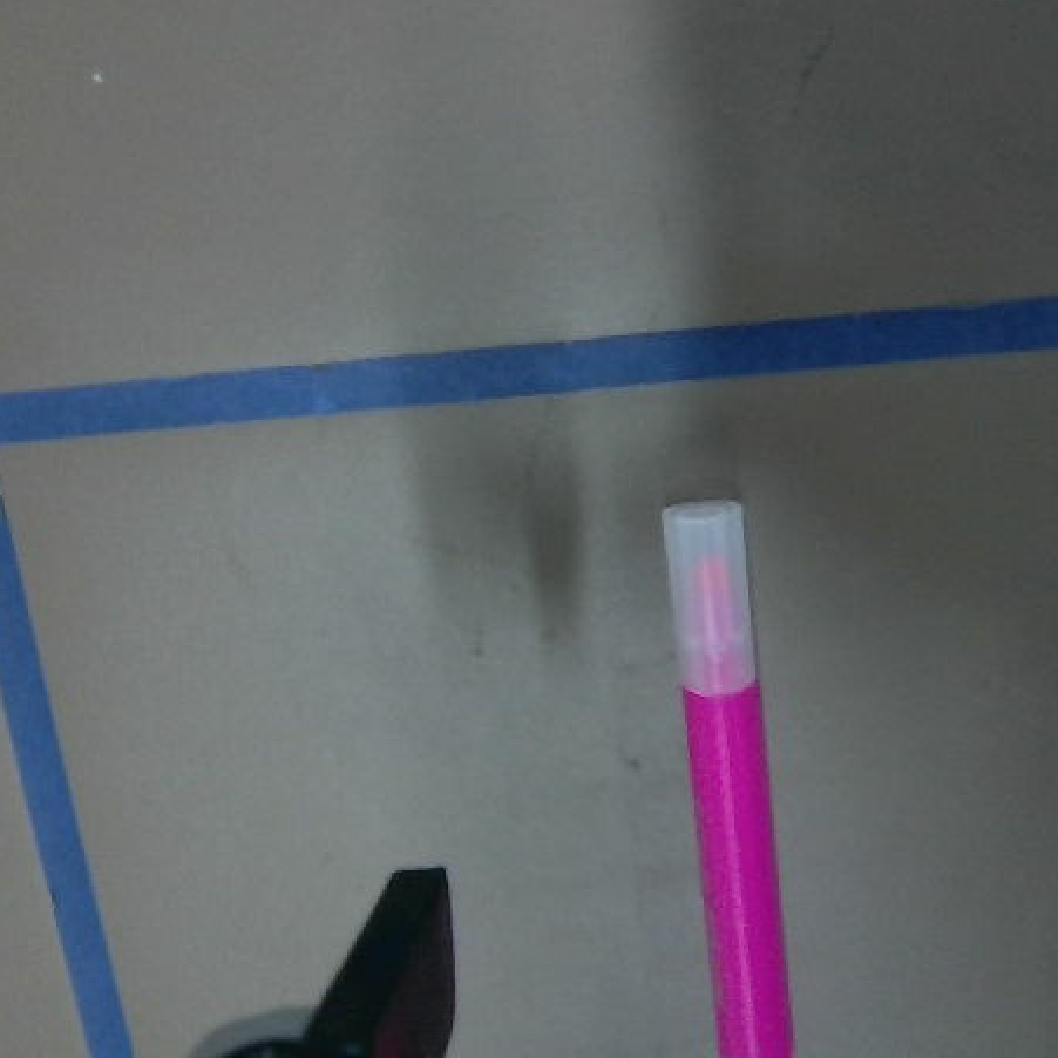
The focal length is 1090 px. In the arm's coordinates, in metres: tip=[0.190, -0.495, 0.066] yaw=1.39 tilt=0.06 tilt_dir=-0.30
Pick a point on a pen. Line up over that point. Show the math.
Pen: at (730, 871)
Where the gripper would land: (757, 736)
Gap right in the picture ≈ -0.006 m
Gap up in the picture ≈ -0.029 m
Picture right, in the arm's axes = (cos(yaw), sin(yaw)) = (cos(1.39), sin(1.39)) = (0.180, 0.984)
Picture up, in the arm's axes = (-sin(yaw), cos(yaw)) = (-0.984, 0.180)
Move = gap right × picture right + gap up × picture up = -0.006 × (0.180, 0.984) + (-0.029) × (-0.984, 0.180) = (0.027, -0.011) m
Goal = tip + move = (0.190, -0.495) + (0.027, -0.011) = (0.217, -0.506) m
Length of the move = √(0.027² + (-0.011)²) = 0.029 m
Lined up to begin with (within 0.02 m)? 0.029 ≥ 0.02, so no
